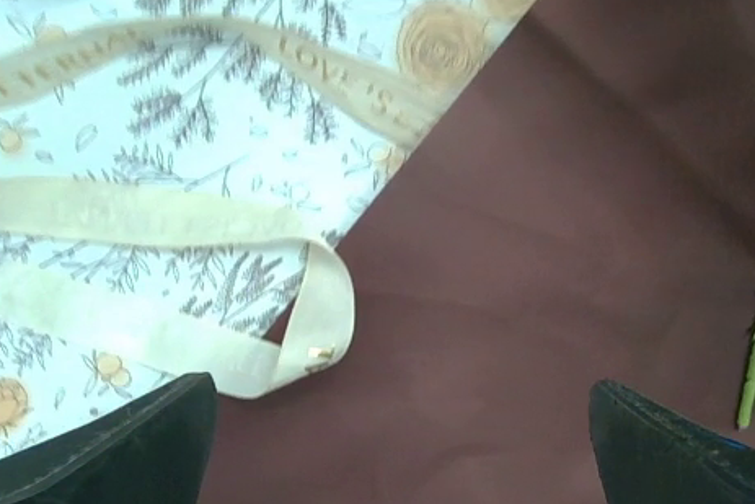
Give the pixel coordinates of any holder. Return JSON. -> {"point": null}
